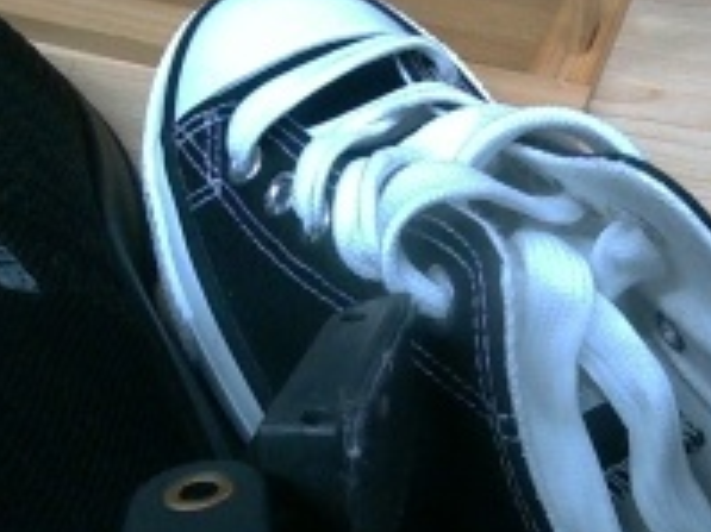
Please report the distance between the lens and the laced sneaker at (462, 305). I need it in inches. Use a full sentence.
Relative to the camera, the laced sneaker at (462, 305) sits at a depth of 4 inches.
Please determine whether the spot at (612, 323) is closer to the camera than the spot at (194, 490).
No
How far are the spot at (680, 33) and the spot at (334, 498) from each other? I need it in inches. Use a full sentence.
The spot at (680, 33) and the spot at (334, 498) sit about 9 inches from each other.
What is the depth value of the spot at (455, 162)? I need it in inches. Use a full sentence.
Along the camera's viewing axis, the spot at (455, 162) is 5 inches out.
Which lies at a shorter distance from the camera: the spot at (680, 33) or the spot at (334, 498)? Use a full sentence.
Checking the spot at (680, 33) against the spot at (334, 498), the one with less depth is the spot at (334, 498).
